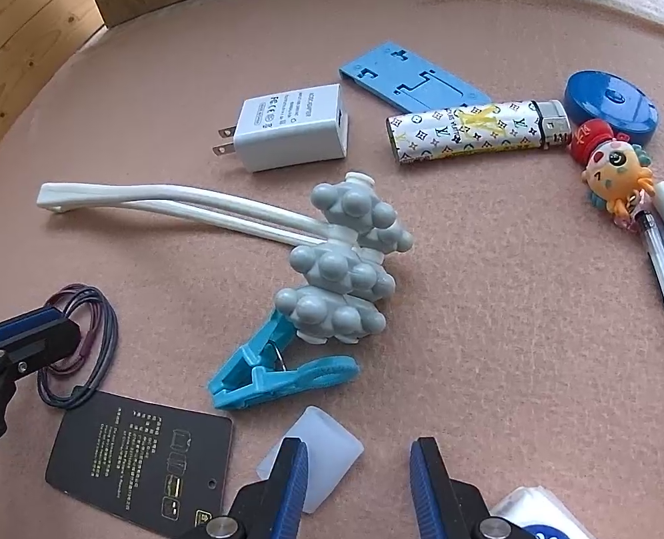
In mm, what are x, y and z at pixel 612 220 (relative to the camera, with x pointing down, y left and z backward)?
(-25, -111, -138)

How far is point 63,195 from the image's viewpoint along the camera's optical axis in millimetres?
202

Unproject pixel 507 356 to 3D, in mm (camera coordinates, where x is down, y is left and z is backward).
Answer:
(27, -57, -124)

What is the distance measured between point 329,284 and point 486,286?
0.062 m

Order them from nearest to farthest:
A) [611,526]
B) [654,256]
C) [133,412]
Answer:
1. [611,526]
2. [654,256]
3. [133,412]

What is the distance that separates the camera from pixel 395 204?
0.163 metres

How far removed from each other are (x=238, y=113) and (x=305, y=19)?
0.364 ft

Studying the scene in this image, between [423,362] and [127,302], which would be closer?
[423,362]

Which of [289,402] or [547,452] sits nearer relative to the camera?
[547,452]

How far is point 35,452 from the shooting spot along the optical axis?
15.1cm

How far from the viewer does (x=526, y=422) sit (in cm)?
11.3

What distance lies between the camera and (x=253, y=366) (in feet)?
0.426

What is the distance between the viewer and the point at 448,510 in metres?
0.075

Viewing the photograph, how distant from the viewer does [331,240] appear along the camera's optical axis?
0.364ft

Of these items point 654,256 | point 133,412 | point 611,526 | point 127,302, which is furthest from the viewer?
point 127,302

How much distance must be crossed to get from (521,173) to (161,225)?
167 mm

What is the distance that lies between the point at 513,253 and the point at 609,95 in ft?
0.351

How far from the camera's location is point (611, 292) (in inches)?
4.93

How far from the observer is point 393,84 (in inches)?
7.59

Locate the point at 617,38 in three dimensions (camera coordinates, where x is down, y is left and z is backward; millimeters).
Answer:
(-169, -183, -197)

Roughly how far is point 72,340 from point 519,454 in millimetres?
192

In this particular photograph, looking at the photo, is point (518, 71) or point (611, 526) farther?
point (518, 71)
